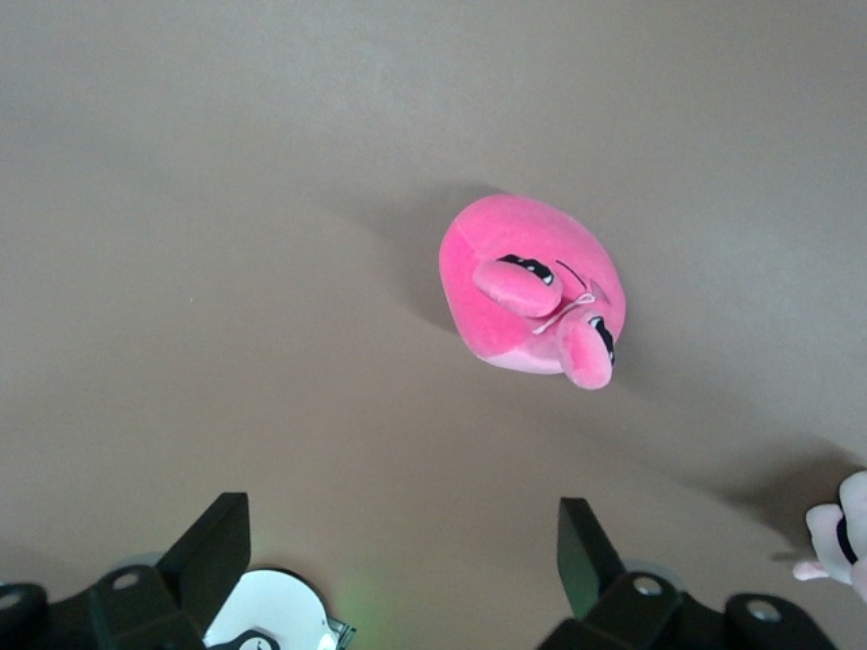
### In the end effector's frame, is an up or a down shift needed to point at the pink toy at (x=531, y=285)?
up

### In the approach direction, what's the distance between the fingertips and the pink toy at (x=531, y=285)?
19 centimeters

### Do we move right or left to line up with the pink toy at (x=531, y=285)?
right

